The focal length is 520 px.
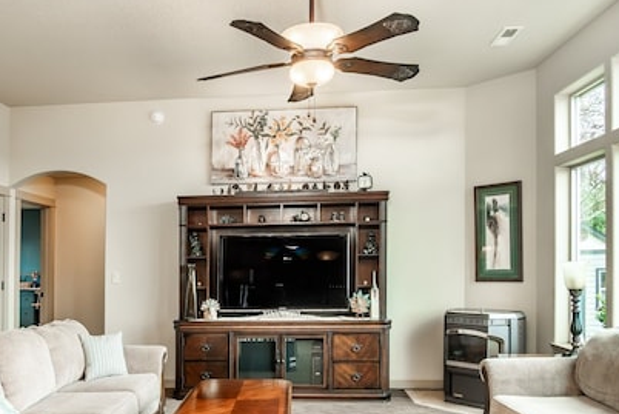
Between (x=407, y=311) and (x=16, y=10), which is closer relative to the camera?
(x=16, y=10)

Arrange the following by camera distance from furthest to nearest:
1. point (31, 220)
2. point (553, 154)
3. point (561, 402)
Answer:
point (31, 220) → point (553, 154) → point (561, 402)

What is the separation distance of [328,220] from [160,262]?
6.27 feet

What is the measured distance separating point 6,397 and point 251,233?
300 cm

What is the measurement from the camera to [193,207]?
214 inches

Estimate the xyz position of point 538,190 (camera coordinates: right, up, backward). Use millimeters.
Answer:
(2160, 149, -5315)

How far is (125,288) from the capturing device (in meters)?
5.60

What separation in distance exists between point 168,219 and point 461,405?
11.5ft

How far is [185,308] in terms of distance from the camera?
5188 millimetres

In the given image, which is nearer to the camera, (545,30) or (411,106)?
(545,30)

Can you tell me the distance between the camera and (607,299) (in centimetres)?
405

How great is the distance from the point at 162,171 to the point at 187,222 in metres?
0.72

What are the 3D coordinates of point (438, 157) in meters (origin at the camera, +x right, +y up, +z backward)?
(1.34, 0.51, -5.78)

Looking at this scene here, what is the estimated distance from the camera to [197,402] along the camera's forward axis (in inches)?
122

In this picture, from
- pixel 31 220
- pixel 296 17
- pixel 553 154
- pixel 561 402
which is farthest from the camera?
pixel 31 220

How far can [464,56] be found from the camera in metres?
4.94

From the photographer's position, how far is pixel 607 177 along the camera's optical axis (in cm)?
414

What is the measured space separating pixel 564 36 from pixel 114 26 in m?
3.63

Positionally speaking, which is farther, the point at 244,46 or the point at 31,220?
the point at 31,220

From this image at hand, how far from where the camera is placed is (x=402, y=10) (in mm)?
4010

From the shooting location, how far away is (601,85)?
4564mm

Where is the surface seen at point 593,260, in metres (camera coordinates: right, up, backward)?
(2.28, -0.45, -4.52)

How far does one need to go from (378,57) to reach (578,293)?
2530mm
